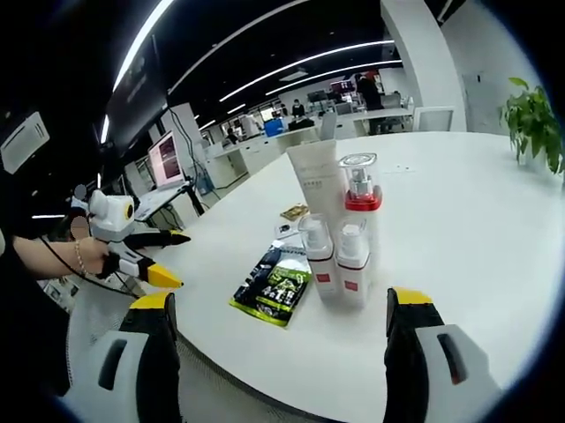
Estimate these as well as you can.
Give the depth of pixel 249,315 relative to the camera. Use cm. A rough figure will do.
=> 25 cm
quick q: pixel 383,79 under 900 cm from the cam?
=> Yes
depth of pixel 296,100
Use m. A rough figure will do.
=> 4.87 m
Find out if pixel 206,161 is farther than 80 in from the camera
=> Yes
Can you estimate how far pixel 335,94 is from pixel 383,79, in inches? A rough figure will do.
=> 63 in
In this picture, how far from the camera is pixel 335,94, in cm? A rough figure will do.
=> 411 cm
